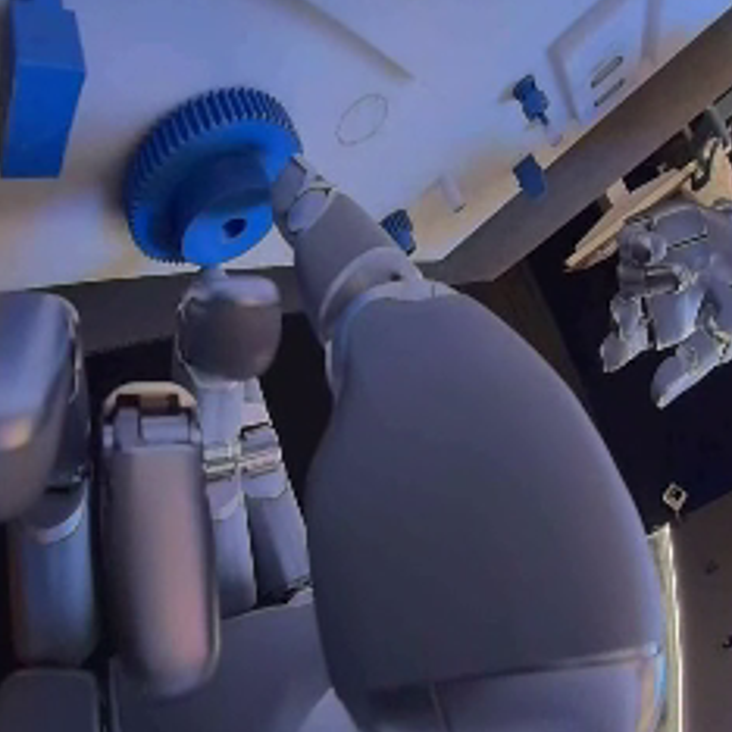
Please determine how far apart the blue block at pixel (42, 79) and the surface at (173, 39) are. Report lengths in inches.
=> That's roughly 1.7 in.
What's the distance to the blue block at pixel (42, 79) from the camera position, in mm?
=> It's about 46 mm away.
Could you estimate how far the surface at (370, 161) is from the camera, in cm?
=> Estimated at 17.9 cm.
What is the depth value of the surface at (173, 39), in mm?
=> 80 mm or so.
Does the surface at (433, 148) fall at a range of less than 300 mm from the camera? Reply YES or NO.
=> YES
